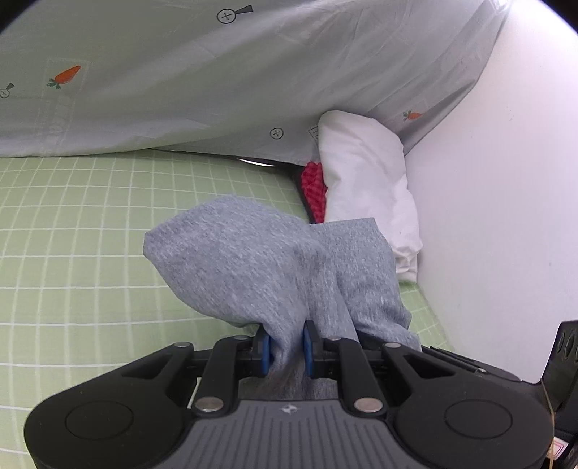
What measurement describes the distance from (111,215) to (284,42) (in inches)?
14.83

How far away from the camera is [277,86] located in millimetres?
401

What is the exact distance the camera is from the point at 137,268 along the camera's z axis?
0.30 meters

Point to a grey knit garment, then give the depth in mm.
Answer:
(267, 260), 130 mm

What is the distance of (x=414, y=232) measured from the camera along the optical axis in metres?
0.52

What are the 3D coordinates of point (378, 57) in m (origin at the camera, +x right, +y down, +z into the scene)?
(0.171, -0.388, 0.371)

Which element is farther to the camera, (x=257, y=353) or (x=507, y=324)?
(x=507, y=324)

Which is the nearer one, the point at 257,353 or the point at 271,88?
the point at 257,353

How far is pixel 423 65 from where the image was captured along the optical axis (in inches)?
15.24

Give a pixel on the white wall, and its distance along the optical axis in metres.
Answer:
(506, 180), 0.399 metres

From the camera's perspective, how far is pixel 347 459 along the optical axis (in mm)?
43

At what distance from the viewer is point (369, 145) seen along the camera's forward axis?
491 mm

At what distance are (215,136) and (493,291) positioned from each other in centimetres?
64.0

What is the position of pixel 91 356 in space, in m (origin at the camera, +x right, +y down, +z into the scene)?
(-0.198, 0.093, 0.211)

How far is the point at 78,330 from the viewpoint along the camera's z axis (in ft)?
0.72

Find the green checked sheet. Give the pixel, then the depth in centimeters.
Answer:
(72, 253), 26.4 centimeters

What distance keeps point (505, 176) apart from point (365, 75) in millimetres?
353

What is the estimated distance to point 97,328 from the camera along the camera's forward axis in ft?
0.76

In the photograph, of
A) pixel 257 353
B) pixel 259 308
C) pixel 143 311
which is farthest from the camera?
pixel 143 311

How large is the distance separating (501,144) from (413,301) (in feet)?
1.34
